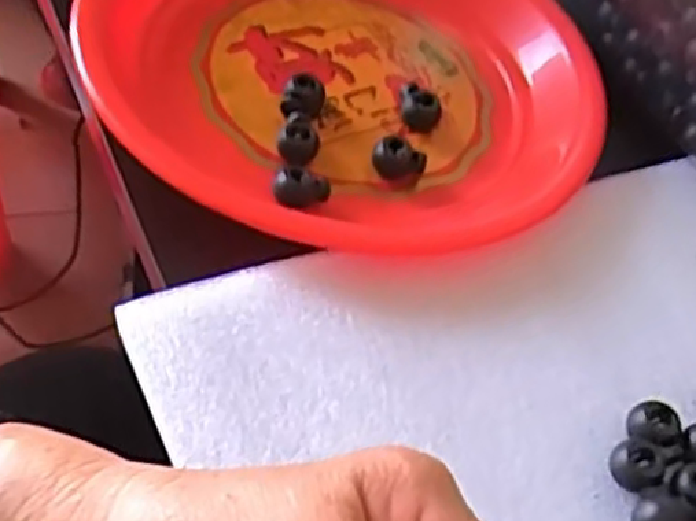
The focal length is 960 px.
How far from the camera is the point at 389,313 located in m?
0.354

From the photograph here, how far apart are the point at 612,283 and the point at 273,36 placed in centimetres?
19.1

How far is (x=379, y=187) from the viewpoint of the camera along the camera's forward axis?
0.408 metres

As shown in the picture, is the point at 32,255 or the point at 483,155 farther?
the point at 32,255

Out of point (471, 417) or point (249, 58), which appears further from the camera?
point (249, 58)

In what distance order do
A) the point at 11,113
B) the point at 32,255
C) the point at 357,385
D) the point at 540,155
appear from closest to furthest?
the point at 357,385 < the point at 540,155 < the point at 32,255 < the point at 11,113

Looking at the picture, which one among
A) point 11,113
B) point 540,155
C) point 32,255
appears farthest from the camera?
point 11,113

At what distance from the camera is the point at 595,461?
1.090 feet

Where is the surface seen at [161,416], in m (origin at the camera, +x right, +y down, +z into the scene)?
(-0.061, 0.051, 0.313)

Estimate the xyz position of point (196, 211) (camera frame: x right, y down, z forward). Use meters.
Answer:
(-0.056, -0.018, 0.353)

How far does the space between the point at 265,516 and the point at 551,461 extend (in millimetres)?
144

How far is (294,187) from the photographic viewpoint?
38.0 cm

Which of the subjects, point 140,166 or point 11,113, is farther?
point 11,113

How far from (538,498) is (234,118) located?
20.3cm

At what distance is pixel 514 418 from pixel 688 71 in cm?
19.3

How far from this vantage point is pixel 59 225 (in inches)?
43.78

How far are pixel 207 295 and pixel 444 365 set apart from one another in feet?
0.290

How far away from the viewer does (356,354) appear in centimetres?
33.9

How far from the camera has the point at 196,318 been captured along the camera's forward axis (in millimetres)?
335

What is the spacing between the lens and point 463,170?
0.425 meters

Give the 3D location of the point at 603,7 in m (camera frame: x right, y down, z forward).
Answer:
(0.125, -0.124, 0.479)

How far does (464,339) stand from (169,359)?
0.108 metres

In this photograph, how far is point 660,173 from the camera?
43.5 centimetres
